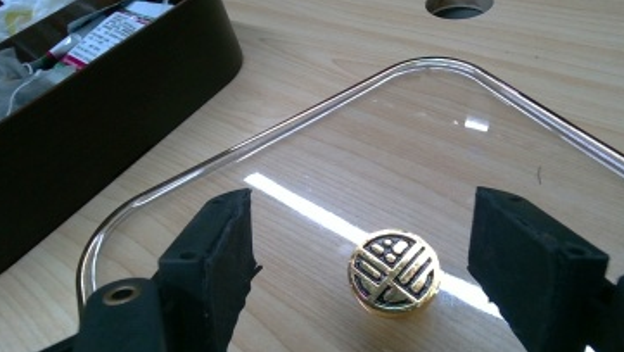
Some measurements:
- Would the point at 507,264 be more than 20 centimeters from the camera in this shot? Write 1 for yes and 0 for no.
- 0
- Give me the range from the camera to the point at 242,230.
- 9.0 centimeters
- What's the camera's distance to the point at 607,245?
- 15.1 centimeters
